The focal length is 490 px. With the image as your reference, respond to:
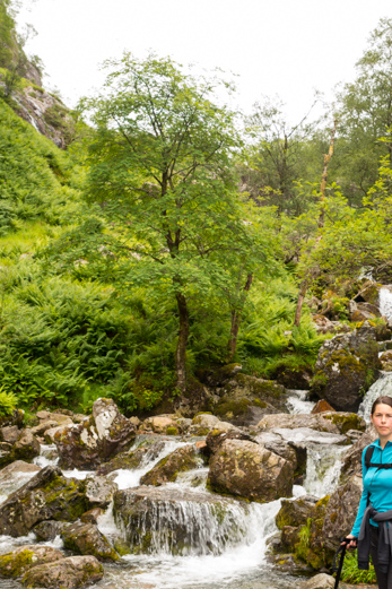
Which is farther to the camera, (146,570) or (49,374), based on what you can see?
(49,374)

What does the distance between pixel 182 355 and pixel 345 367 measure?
4943mm

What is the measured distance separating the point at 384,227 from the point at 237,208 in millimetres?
4699

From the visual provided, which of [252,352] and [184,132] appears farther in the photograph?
[252,352]

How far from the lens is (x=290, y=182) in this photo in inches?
1244

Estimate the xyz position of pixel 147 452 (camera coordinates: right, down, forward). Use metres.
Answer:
(-1.09, 3.54, 10.86)

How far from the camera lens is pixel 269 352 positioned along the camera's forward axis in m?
17.8

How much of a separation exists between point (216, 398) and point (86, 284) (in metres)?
8.03

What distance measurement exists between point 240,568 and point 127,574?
1691 mm

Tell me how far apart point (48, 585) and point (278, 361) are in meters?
12.3

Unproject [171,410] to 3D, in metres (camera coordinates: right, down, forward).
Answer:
(-0.75, 3.52, 14.71)

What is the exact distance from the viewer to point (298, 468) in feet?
32.1

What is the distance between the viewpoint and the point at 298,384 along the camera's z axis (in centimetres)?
1630

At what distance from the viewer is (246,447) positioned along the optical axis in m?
9.28

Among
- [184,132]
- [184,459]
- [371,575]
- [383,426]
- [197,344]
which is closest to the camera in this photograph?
[383,426]

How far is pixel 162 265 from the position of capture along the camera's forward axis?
13068 mm

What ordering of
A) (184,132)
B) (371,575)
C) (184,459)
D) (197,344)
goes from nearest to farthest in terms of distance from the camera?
1. (371,575)
2. (184,459)
3. (184,132)
4. (197,344)

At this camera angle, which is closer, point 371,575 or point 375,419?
point 375,419

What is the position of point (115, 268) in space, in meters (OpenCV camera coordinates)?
(-2.35, -0.75, 14.43)

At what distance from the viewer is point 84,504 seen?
28.3 feet

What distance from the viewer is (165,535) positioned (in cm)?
778

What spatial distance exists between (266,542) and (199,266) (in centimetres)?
741

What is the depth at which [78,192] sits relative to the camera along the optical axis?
99.6ft
